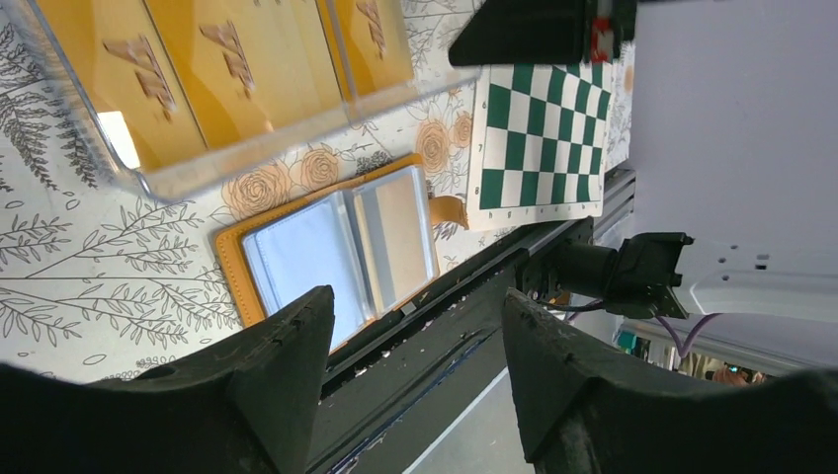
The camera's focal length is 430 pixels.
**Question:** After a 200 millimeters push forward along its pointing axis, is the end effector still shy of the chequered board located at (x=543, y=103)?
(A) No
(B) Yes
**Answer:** (B) Yes

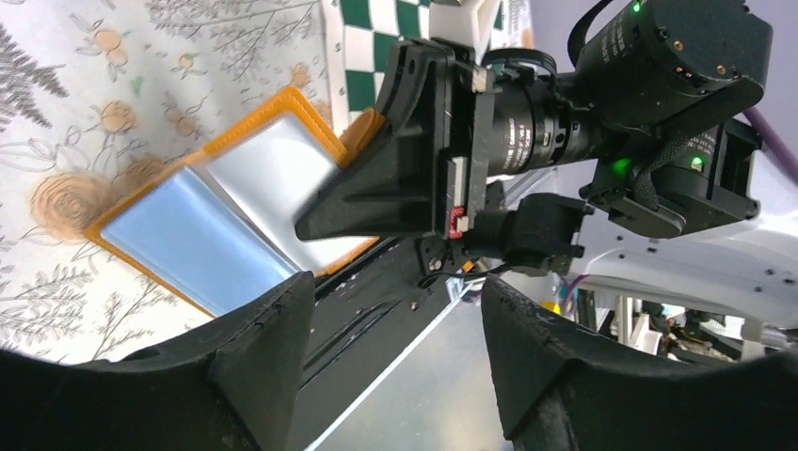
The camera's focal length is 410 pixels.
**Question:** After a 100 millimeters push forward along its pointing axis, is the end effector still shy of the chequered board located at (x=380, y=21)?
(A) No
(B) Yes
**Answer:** (B) Yes

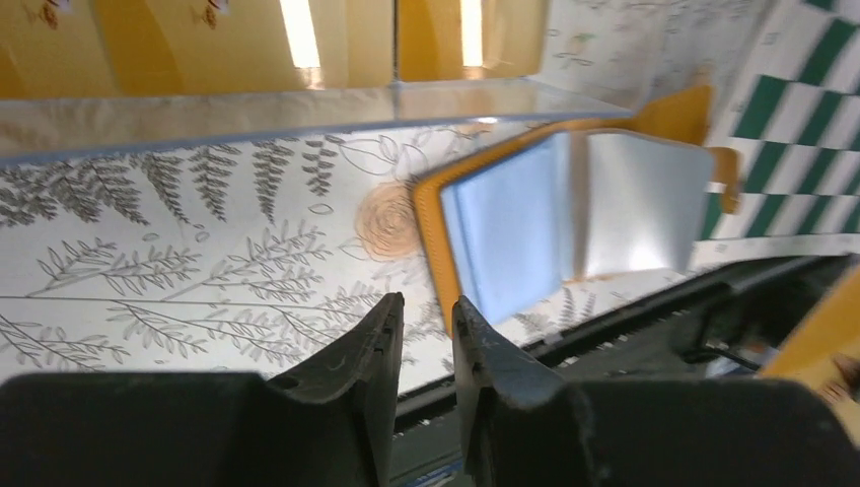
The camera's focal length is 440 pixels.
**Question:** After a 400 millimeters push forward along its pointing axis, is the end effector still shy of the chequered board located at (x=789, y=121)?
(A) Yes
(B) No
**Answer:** (B) No

